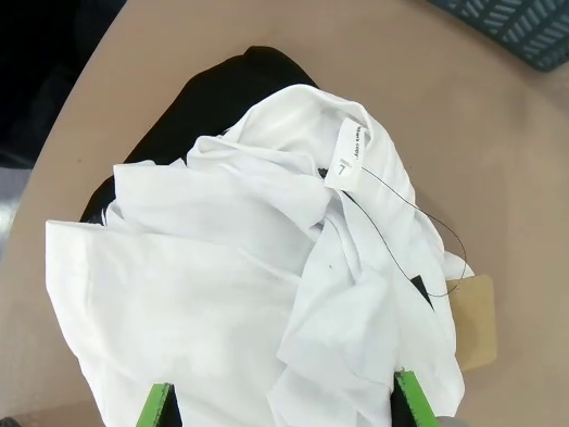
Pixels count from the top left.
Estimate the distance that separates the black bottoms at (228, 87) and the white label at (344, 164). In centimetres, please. 10.8cm.
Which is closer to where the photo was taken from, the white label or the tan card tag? The white label.
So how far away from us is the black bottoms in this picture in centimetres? 23.1cm.
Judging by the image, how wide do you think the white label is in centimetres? 1.3cm.
